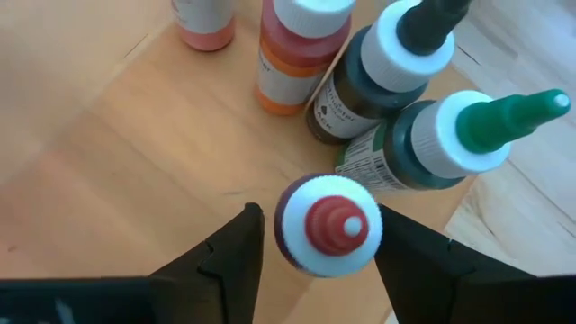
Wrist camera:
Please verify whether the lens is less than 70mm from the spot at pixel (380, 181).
no
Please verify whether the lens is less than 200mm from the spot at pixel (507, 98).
yes
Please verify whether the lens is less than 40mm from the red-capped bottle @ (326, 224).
no
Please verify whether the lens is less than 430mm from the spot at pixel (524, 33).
yes
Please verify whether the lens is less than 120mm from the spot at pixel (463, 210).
no
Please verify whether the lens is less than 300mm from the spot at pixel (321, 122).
yes
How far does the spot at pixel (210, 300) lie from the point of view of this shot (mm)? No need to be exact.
53
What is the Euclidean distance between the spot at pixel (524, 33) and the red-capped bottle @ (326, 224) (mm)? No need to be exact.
254
